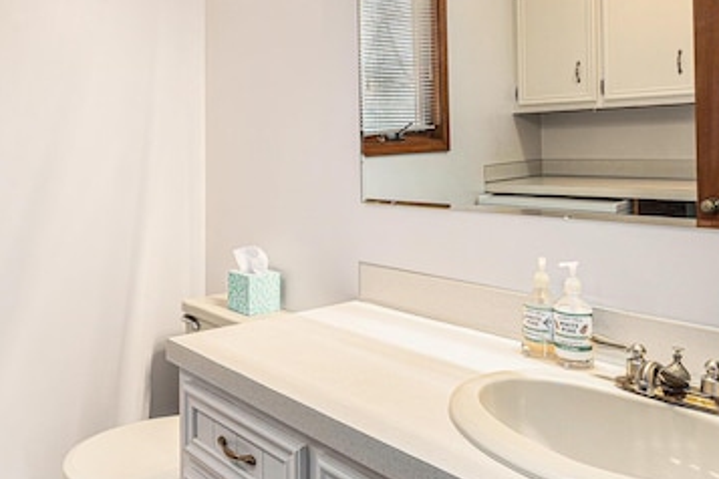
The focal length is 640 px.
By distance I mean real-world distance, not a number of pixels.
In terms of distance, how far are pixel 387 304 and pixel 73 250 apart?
104 centimetres

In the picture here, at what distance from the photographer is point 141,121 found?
2116 millimetres

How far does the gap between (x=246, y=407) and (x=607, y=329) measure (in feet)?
2.31

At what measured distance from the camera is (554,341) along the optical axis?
4.25ft

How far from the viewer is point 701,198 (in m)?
1.20

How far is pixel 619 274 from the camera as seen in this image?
1327mm

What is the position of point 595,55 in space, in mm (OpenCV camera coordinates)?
(447, -363, 1296)

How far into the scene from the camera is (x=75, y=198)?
6.45 feet

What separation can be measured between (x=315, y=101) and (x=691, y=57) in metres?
0.99

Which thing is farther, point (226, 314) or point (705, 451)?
point (226, 314)

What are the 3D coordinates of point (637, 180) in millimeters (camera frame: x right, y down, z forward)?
(502, -117, 1274)

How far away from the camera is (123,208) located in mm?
2099

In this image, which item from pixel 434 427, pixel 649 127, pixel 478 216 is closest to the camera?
pixel 434 427

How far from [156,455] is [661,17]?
1559mm

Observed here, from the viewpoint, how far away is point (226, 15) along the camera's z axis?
2154mm

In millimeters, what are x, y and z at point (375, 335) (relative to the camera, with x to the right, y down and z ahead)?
(26, 204, 1450)

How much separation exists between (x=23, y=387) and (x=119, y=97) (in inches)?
38.9

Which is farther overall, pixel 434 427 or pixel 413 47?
pixel 413 47

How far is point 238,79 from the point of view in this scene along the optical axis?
2131 mm

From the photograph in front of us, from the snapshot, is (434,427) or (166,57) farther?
(166,57)

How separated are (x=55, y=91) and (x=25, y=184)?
0.31m

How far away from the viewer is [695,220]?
1218mm

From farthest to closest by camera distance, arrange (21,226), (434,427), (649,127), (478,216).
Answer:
(21,226), (478,216), (649,127), (434,427)
